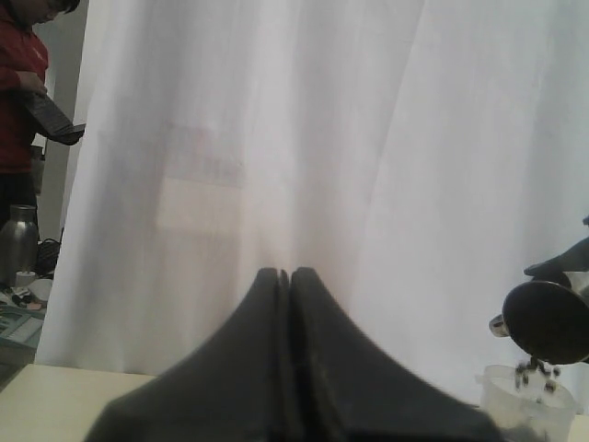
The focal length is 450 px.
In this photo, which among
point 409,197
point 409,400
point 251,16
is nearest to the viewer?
point 409,400

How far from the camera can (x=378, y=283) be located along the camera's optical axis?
27.27 inches

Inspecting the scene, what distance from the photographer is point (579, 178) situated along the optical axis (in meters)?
0.745

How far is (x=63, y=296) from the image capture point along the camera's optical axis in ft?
2.071

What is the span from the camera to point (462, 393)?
2.458 ft

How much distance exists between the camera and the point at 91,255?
0.629 m

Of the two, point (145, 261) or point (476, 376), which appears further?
point (476, 376)

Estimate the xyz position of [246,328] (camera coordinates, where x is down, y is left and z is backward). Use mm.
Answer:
(24, 9, -84)

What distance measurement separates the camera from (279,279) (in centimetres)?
10.8

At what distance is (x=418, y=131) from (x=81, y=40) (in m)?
1.498

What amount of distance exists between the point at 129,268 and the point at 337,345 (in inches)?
24.08

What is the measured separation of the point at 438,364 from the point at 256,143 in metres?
0.456

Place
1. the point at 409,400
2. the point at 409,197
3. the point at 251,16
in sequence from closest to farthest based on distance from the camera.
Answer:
1. the point at 409,400
2. the point at 251,16
3. the point at 409,197

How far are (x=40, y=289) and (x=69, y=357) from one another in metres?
0.286

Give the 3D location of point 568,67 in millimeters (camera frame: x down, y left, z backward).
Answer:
(-207, -432, -717)

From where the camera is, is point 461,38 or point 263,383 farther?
point 461,38

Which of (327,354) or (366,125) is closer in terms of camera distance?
(327,354)

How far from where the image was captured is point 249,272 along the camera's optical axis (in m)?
0.656

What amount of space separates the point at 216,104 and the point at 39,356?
0.428 meters

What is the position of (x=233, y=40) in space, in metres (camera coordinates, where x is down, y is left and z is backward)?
(-0.219, 0.082, -0.627)

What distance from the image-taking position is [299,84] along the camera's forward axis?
2.111 feet

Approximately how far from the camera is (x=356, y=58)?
0.654 m

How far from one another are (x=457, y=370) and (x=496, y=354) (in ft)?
0.247
